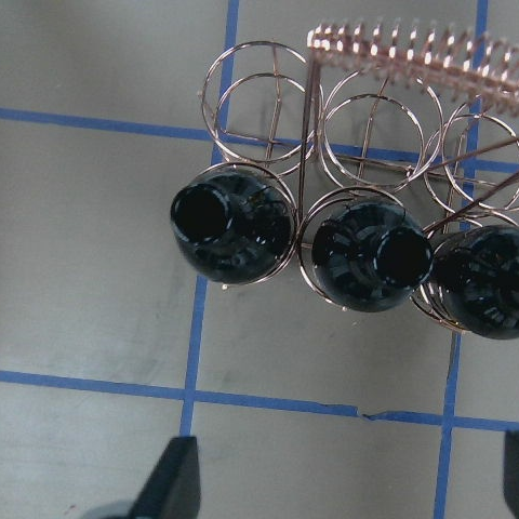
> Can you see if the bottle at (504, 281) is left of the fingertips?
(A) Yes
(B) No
B
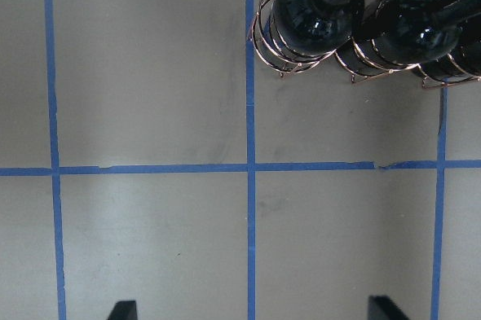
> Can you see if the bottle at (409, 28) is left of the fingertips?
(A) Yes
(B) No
B
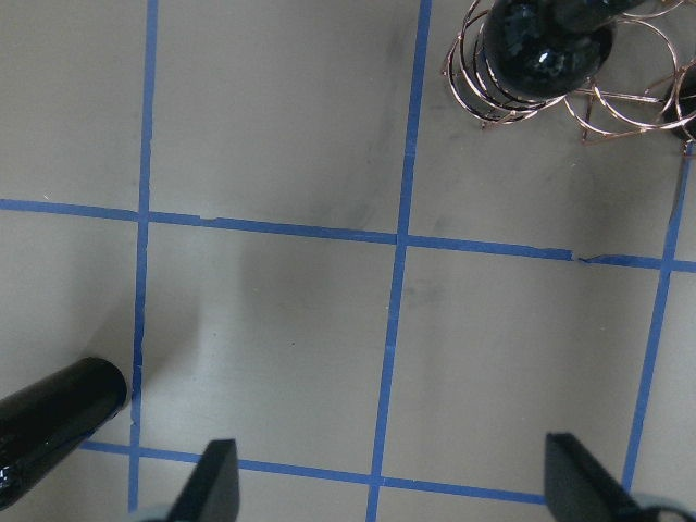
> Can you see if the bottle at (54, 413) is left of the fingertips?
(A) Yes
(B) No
A
